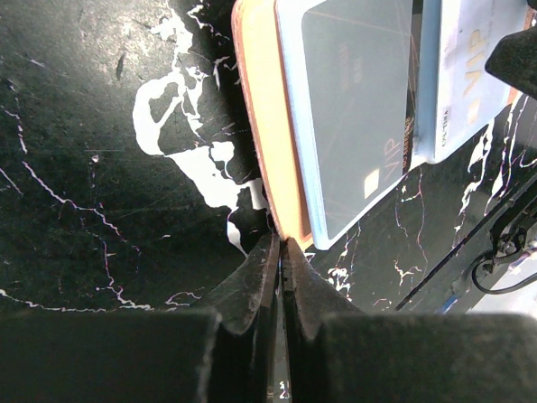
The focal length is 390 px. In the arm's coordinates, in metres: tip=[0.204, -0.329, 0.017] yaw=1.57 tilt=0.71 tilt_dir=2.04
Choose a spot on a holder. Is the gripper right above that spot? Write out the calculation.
Holder: pixel (265, 110)
Going straight down, the gripper lands at: (273, 237)
Offset right in the picture ~ -0.012 m
Offset up in the picture ~ 0.059 m
Picture right, in the arm's axes = (cos(yaw), sin(yaw)) = (cos(1.57), sin(1.57)) = (0.001, 1.000)
Picture up, in the arm's axes = (-sin(yaw), cos(yaw)) = (-1.000, 0.001)
Move = offset right * picture right + offset up * picture up = -0.012 * (0.001, 1.000) + 0.059 * (-1.000, 0.001) = (-0.059, -0.012) m
New position = tip + move = (0.204, -0.329) + (-0.059, -0.012) = (0.145, -0.341) m
Length of the move = sqrt((-0.059)**2 + (-0.012)**2) = 0.060 m
Lined up (within 0.02 m)? 0.060 >= 0.02, so no
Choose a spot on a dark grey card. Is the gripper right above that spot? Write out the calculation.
Dark grey card: pixel (356, 110)
Going straight down, the gripper lands at: (273, 237)
Offset right in the picture ~ 0.023 m
Offset up in the picture ~ 0.051 m
Picture right, in the arm's axes = (cos(yaw), sin(yaw)) = (cos(1.57), sin(1.57)) = (0.001, 1.000)
Picture up, in the arm's axes = (-sin(yaw), cos(yaw)) = (-1.000, 0.001)
Move = offset right * picture right + offset up * picture up = 0.023 * (0.001, 1.000) + 0.051 * (-1.000, 0.001) = (-0.051, 0.023) m
New position = tip + move = (0.204, -0.329) + (-0.051, 0.023) = (0.153, -0.306) m
Length of the move = sqrt((-0.051)**2 + 0.023**2) = 0.056 m
Lined up (within 0.02 m)? 0.056 >= 0.02, so no
